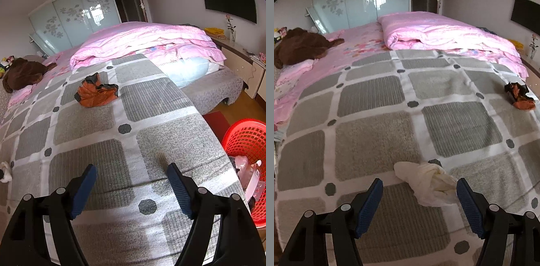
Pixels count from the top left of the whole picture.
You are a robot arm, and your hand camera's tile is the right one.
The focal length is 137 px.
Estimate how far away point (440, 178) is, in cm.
12.5
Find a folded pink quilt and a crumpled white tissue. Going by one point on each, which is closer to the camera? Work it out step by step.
Folded pink quilt: at (441, 35), depth ≈ 55.8 cm
Crumpled white tissue: at (430, 184), depth ≈ 12.1 cm
Depths: 12.1 < 55.8
Answer: crumpled white tissue
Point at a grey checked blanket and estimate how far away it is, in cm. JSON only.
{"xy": [375, 141], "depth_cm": 16.5}
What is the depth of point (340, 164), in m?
0.148
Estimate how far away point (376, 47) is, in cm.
64.0
